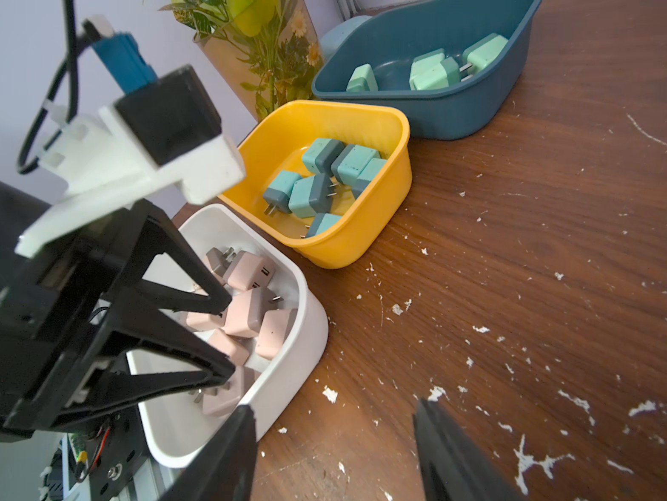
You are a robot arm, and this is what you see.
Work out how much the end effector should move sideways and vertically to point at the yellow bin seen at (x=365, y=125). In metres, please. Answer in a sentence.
Correction is 0.042 m to the right and 0.069 m up.
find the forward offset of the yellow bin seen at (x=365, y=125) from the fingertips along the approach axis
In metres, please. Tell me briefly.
Estimated 0.282 m.
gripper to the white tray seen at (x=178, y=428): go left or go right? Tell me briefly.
From what I can see, left.
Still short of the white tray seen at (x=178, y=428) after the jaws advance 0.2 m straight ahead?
No
